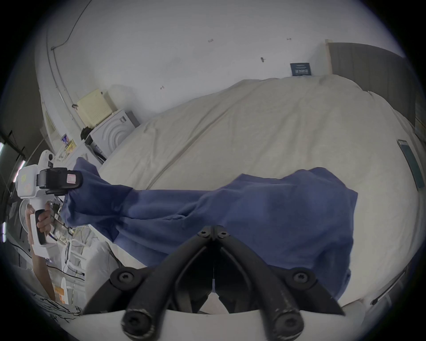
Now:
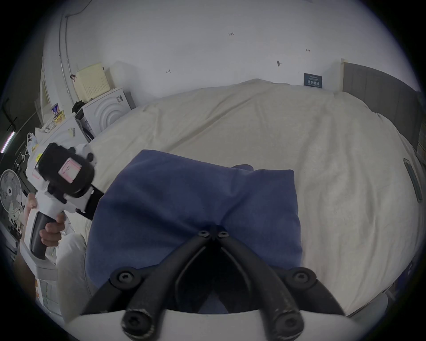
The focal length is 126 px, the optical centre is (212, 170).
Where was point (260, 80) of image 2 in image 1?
[247, 81]
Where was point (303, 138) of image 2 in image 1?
[262, 146]
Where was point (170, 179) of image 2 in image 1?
[154, 197]
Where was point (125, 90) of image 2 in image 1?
[127, 110]
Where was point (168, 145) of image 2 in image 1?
[160, 167]
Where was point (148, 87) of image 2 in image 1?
[147, 104]
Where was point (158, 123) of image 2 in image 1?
[155, 145]
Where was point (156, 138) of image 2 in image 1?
[153, 161]
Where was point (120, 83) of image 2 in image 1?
[121, 105]
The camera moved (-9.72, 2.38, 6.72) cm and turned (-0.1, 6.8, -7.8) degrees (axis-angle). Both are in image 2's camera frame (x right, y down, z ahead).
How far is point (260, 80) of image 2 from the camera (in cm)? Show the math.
In image 1: (247, 81)
Lens distortion: too large to triangulate
Depth: about 74.2 cm
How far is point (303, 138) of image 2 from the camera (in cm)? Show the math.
In image 1: (262, 146)
Lens distortion: too large to triangulate
Depth: about 20.6 cm
